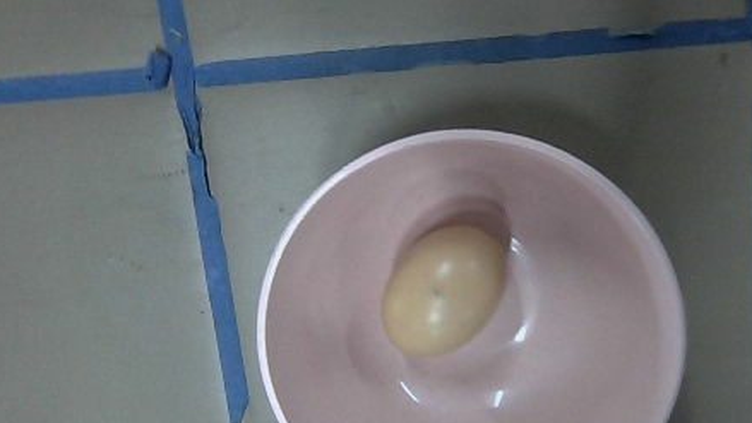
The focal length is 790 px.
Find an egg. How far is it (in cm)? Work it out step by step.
Location: (444, 290)
Endpoints: (403, 351), (483, 232)
Size in pixels = sqrt((483 - 403)**2 + (351 - 232)**2) = 143 px
Actual size ~ 5.8 cm
Depth = focal length * actual size / size in pixels = 790 * 5.8 / 143 = 32.0 cm
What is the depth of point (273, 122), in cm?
33.0
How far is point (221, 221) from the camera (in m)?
0.339
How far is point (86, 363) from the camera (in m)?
0.351
